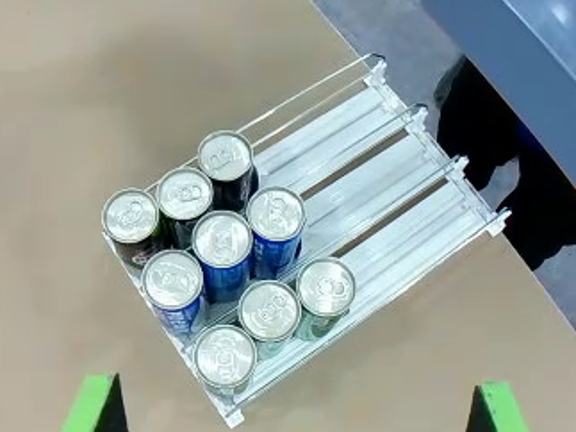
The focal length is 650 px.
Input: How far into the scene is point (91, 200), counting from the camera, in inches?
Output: 27.4 inches
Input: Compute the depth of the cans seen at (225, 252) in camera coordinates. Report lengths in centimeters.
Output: 54.0 centimeters
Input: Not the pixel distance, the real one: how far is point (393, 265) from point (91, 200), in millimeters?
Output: 341 millimeters
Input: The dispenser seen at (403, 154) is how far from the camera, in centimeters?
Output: 73.7 centimeters
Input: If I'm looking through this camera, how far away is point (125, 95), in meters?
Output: 0.745 meters
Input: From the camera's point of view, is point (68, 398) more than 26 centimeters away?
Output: yep
